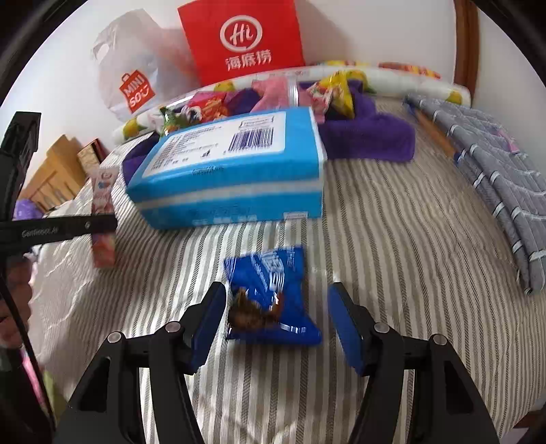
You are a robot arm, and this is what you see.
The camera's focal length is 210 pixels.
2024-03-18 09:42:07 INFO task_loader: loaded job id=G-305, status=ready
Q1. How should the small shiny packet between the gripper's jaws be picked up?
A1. Gently, without crushing it

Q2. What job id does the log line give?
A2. G-305

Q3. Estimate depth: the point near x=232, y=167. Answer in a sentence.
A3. The distance from the camera to the point near x=232, y=167 is 125 millimeters.

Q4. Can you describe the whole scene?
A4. A black two-fingered gripper reaches over a striped cloth towards a small shiny packet. Behind it are a larger package with a barcode, a heap of colourful wrapped items on some fabric, a bright bag and a plastic bag. A folded patterned cloth lies off to the right.

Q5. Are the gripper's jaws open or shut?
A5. The gripper's jaws are open.

